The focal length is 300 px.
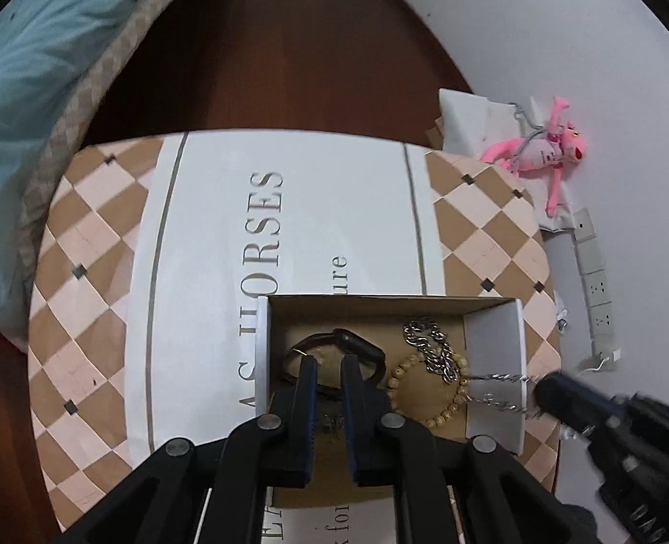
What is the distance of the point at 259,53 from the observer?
36.04 inches

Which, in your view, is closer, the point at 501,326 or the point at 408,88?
the point at 501,326

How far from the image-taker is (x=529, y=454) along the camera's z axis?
228 mm

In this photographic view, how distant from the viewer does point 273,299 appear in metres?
0.161

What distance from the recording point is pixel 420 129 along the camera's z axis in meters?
0.943

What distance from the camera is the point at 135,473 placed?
4.9 cm

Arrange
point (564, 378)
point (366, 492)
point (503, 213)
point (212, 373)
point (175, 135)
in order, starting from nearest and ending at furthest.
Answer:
point (564, 378), point (366, 492), point (212, 373), point (175, 135), point (503, 213)

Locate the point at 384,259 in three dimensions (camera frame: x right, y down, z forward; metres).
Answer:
(0.042, -0.010, 0.253)

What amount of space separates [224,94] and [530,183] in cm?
99.4

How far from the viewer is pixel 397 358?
22.9 cm

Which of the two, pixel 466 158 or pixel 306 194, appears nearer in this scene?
pixel 306 194

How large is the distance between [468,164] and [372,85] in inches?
34.50

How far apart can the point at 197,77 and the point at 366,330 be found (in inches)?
43.21

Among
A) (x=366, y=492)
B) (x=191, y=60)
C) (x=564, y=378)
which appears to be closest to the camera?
(x=564, y=378)

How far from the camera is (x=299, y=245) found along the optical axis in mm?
241

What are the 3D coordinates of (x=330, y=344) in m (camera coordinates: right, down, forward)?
(-0.003, 0.055, 0.221)

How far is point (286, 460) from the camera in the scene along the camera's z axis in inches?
2.62

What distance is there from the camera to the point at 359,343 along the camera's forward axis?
0.195 m

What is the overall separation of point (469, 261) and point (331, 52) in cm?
115.7

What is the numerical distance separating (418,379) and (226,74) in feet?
3.661

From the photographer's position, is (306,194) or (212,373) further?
(306,194)

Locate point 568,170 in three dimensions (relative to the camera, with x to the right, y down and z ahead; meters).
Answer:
(0.665, -0.297, 0.613)

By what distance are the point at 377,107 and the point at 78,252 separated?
1001 millimetres
